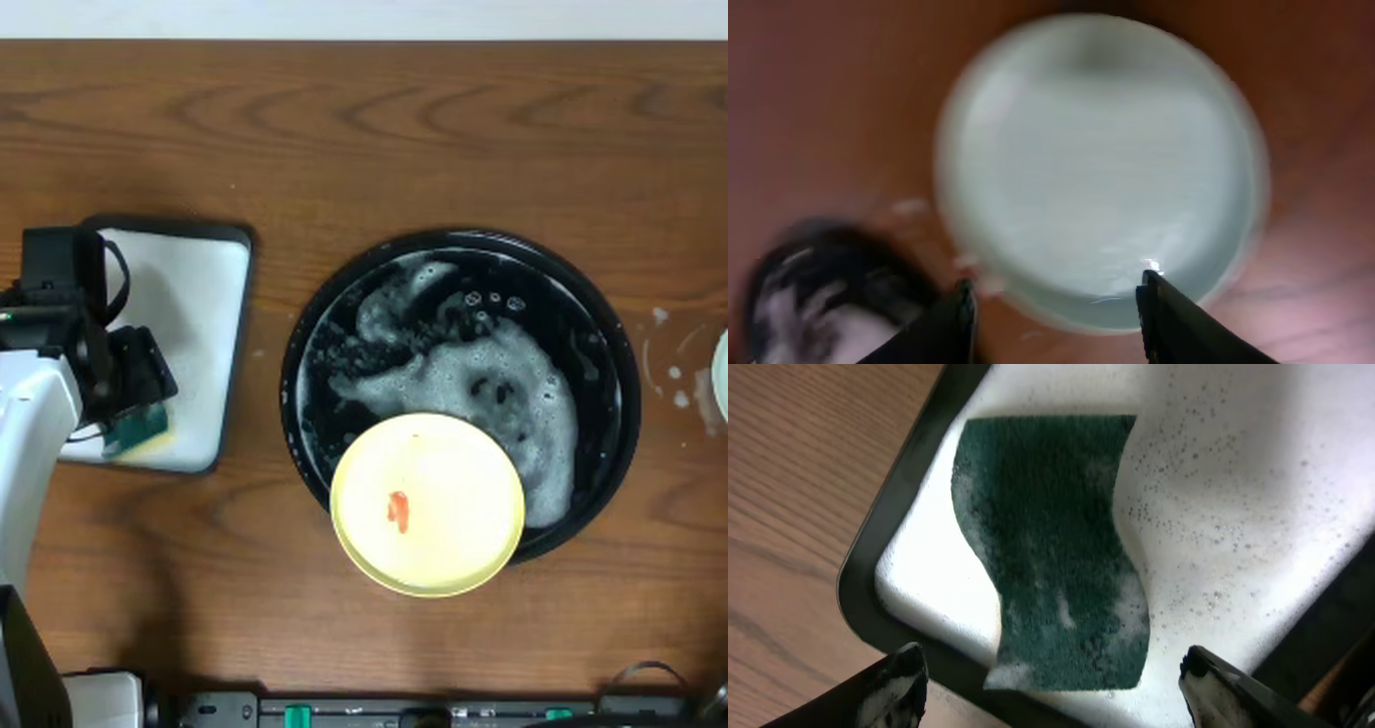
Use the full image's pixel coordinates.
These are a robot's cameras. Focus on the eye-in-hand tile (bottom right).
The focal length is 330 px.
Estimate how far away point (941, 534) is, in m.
0.170
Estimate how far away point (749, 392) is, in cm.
16.3
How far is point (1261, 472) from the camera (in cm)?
15.3
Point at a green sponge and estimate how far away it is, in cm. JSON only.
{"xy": [1052, 546], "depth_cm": 14.5}
